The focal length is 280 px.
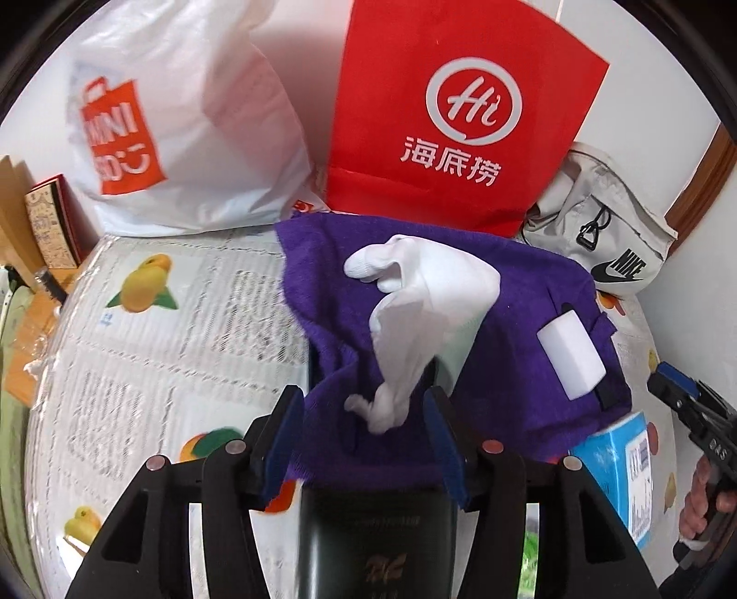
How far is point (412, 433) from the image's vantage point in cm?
18.0

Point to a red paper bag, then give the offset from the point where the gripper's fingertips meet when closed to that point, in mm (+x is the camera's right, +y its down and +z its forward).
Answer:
[465,115], offset (86, -207, 51)

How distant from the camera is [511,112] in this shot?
16.9 centimetres

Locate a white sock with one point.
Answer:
(424, 299)

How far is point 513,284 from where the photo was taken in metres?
0.279

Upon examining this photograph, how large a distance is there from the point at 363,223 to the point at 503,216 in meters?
0.161

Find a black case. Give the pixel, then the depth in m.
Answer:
(377, 539), 0.099 m

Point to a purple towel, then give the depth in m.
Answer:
(520, 350), 0.238 m

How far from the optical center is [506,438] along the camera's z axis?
0.622ft

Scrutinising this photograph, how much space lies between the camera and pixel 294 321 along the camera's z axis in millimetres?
214

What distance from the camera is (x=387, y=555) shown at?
0.095 metres

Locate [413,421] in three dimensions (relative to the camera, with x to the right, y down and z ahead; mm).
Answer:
(34, 70, 184)

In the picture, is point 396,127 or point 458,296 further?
point 396,127

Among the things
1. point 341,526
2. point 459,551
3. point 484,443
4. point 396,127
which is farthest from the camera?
point 396,127

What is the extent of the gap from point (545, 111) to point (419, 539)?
0.321 m

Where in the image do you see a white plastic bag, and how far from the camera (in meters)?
[175,124], 0.115 meters

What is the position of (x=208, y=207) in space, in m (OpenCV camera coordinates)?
(-0.129, -0.094, 0.197)

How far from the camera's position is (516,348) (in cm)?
23.9

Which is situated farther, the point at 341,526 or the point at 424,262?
the point at 424,262

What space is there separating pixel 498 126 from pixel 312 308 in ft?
0.723

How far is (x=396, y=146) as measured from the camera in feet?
0.717

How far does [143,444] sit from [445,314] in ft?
0.750
